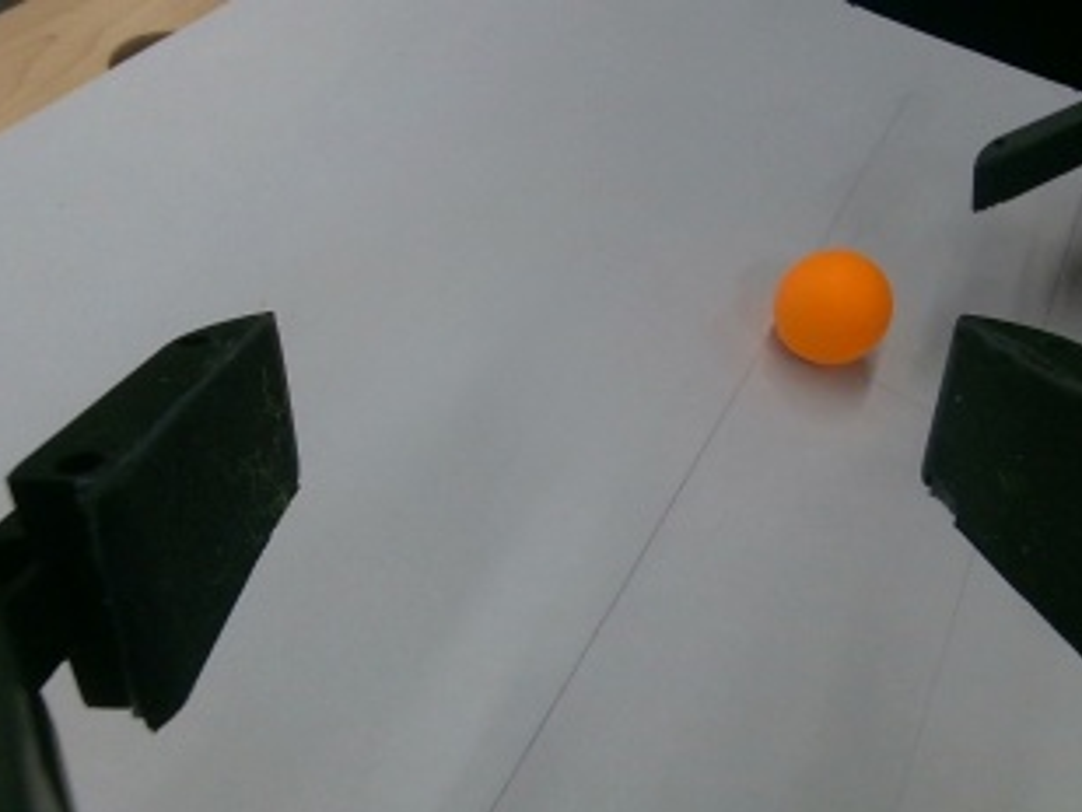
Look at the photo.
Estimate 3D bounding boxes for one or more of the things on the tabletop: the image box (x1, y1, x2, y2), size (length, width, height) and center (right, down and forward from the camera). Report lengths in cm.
orange ball: [774, 248, 893, 364], [3.7, 3.0, 3.9], [9.9, -2.8, 26.6] cm

